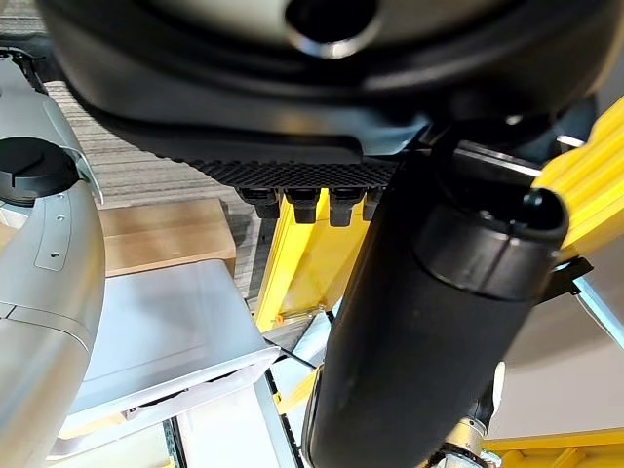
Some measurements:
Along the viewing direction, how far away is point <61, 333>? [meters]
Around 0.231 m
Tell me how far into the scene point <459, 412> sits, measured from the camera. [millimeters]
Around 75 mm
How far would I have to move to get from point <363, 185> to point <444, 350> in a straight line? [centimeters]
Around 5.4 cm
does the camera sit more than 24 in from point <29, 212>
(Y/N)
N
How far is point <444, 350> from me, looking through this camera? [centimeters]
Around 6.6 cm
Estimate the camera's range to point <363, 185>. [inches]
Around 3.7 in
